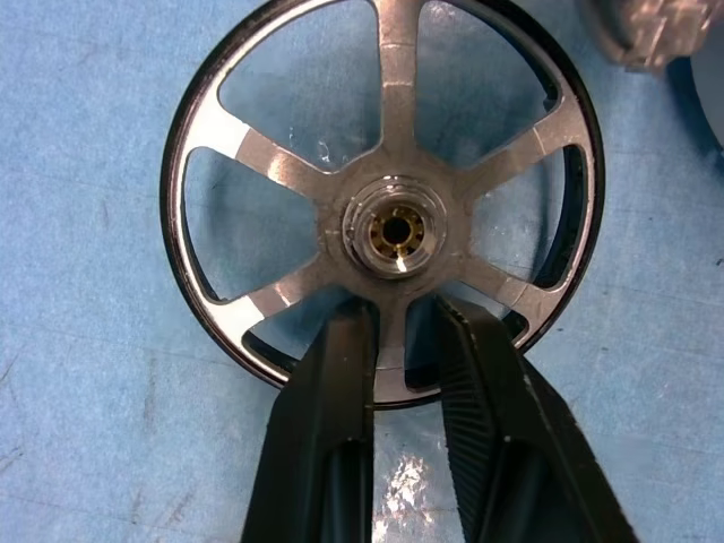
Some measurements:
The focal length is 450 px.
1. how far away is the rotor near 385,204 from the camera in this shot
Options: 49 millimetres | 89 millimetres
89 millimetres
2. Checking: how far is point 699,270 from my camera right now?
Options: 108 millimetres | 50 millimetres
108 millimetres
3. What's the z-distance of point 182,396 from the camera?
Options: 71 millimetres | 116 millimetres
116 millimetres
4. farther from camera: point 41,186 or point 399,143?
Options: point 399,143 | point 41,186
point 41,186
5. Estimate how far from the lens point 487,294 is.
Options: 47 millimetres | 96 millimetres | 196 millimetres
96 millimetres
